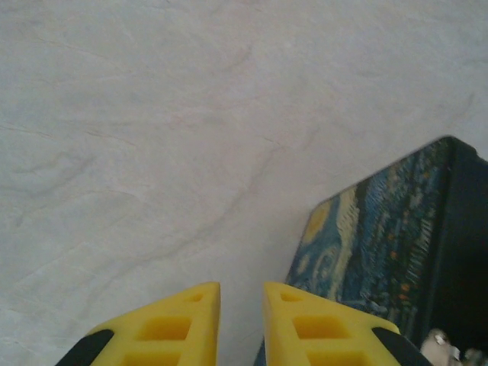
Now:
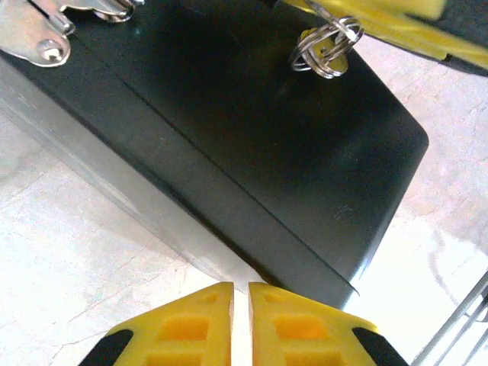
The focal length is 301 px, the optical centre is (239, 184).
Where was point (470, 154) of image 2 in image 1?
out of view
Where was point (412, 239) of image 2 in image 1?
out of view
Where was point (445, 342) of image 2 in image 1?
out of view
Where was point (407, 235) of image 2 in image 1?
out of view
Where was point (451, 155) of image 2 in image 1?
out of view
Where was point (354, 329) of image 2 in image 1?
on the gripper
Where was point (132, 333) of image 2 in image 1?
on the gripper
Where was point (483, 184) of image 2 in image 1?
out of view
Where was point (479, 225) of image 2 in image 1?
out of view
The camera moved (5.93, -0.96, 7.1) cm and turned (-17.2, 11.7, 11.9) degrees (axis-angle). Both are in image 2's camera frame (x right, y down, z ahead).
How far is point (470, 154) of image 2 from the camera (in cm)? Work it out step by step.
Same point in image 1: out of view, so can't triangulate
Depth by eye ~ 39.5 cm
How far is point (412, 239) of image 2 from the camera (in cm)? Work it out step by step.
Same point in image 1: out of view, so can't triangulate
Depth by eye ~ 34.1 cm
